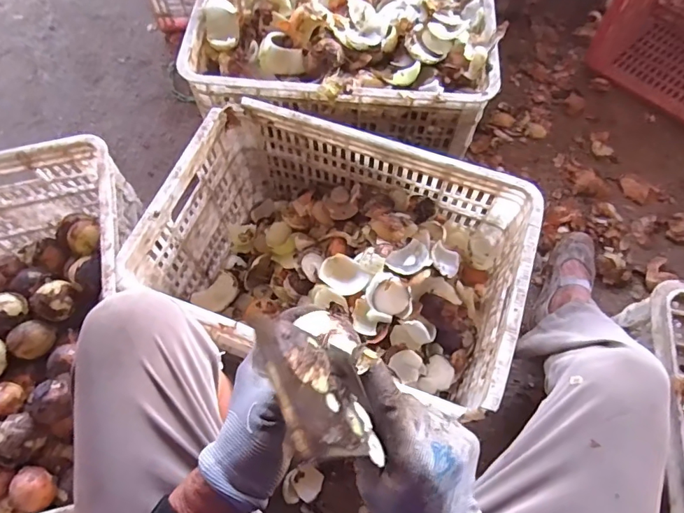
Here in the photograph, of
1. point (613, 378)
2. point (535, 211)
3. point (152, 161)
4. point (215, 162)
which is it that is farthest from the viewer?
point (152, 161)

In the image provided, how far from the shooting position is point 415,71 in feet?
2.545

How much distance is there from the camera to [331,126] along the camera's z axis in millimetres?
714

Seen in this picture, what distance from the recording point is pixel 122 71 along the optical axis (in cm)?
117.8

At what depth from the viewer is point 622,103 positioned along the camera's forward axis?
1121 millimetres

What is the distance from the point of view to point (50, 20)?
1.294m

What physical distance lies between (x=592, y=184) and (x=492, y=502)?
0.820m

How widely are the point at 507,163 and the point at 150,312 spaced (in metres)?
0.865

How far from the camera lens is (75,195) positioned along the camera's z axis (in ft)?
2.615

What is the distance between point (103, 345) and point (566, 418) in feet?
1.421

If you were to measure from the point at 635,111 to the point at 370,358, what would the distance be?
1141mm

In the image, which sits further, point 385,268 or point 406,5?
point 406,5

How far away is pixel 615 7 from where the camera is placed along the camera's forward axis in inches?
43.07

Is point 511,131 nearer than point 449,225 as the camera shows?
No

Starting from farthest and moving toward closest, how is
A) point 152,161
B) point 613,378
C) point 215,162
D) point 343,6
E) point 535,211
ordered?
1. point 152,161
2. point 343,6
3. point 215,162
4. point 535,211
5. point 613,378

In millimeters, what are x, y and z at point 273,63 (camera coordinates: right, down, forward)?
(-120, -336, 796)

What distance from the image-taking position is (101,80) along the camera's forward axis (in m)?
1.167

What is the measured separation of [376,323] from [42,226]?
645 mm

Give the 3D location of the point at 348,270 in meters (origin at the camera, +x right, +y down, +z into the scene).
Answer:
(0.010, 0.022, 0.696)

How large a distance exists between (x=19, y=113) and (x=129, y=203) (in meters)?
0.607

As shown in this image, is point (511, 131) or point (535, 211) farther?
point (511, 131)

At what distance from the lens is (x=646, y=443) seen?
41.0 centimetres

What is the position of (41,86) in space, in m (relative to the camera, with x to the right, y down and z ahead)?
(-0.767, -0.435, 1.168)
